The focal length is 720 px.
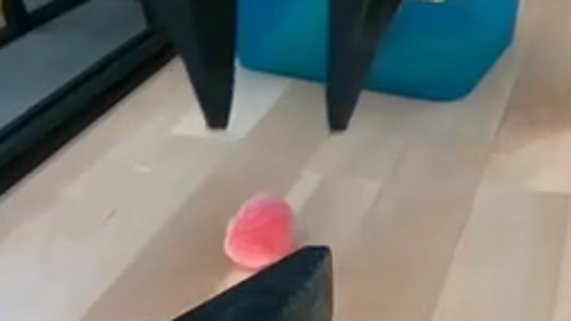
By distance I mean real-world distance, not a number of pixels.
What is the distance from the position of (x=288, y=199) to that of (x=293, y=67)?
0.13 meters

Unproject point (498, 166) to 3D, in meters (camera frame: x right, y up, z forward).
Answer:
(0.109, -0.003, 0.360)

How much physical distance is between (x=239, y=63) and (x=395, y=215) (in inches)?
7.89

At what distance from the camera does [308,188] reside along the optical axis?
371 mm

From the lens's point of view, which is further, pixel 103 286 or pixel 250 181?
pixel 250 181

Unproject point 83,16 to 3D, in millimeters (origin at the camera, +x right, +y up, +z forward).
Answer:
(-710, 529, 2883)

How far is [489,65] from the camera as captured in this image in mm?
444

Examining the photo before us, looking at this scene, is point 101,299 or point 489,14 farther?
point 489,14

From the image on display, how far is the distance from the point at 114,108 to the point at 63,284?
0.16 m

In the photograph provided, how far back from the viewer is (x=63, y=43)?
8.814ft

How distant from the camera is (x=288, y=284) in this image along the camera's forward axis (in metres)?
0.09

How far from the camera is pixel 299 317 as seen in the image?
91 mm

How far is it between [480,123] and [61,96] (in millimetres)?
246

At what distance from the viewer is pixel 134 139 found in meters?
0.44

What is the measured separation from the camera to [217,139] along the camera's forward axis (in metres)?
0.43

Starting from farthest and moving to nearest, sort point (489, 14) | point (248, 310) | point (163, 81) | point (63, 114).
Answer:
point (163, 81) → point (63, 114) → point (489, 14) → point (248, 310)

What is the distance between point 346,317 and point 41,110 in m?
0.24

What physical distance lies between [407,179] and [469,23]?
0.325 feet

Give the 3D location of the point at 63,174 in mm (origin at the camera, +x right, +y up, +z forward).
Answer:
(-113, -7, 422)

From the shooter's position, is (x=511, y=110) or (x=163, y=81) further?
(x=163, y=81)

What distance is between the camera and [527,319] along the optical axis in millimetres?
270

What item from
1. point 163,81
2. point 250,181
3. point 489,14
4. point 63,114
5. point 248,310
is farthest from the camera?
point 163,81

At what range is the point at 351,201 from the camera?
0.35 metres
